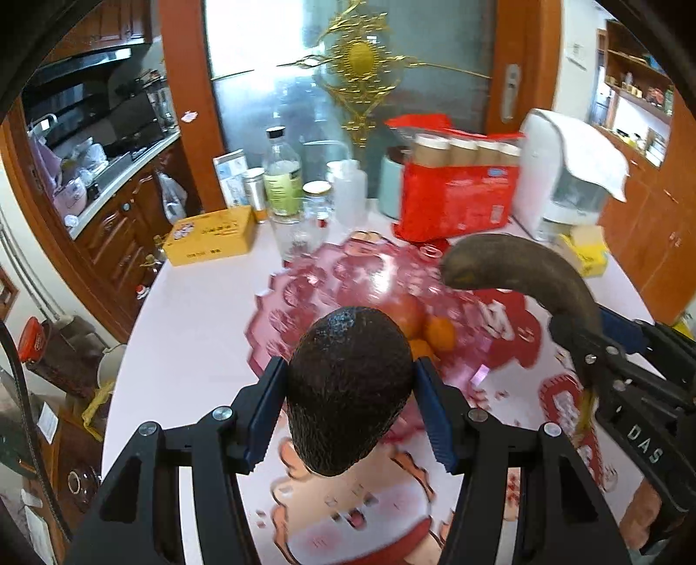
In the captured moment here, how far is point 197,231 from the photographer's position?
454mm

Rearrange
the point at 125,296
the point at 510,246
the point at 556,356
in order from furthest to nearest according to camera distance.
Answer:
the point at 125,296 → the point at 556,356 → the point at 510,246

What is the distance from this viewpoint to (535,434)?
0.06 m

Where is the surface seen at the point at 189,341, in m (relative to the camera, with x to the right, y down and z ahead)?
(-0.238, 0.071, 0.352)

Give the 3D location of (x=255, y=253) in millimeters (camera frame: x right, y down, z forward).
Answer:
(-170, -78, 477)

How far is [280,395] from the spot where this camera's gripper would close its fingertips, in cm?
4.0

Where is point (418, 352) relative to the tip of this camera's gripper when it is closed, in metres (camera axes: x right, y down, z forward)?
(0.079, 0.028, 0.150)

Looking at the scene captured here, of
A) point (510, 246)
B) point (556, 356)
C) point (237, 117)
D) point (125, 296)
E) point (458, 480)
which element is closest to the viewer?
point (510, 246)

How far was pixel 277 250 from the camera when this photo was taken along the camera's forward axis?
18.88 inches

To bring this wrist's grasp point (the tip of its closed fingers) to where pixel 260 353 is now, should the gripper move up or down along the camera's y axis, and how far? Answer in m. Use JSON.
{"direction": "down", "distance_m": 0.028}

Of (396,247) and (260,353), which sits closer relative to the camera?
(260,353)

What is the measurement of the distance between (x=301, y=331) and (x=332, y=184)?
301 mm

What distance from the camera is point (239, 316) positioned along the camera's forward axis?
382mm

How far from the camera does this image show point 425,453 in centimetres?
25.3

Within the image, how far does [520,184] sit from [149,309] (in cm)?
80.5

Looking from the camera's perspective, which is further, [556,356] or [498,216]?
[498,216]

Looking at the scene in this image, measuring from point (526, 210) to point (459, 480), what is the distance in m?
0.55

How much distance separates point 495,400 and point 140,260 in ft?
5.30

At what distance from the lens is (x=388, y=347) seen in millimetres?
103

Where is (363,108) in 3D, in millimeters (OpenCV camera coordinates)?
(35, -389, 460)

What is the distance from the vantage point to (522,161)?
1.450 ft

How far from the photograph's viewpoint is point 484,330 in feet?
0.91

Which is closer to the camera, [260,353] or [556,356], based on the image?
[260,353]

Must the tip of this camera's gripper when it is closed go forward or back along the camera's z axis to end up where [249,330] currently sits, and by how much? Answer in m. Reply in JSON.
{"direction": "forward", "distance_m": 0.152}

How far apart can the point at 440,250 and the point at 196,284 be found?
1.477 feet

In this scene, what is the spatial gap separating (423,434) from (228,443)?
265mm

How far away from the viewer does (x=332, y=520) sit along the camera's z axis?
206 mm
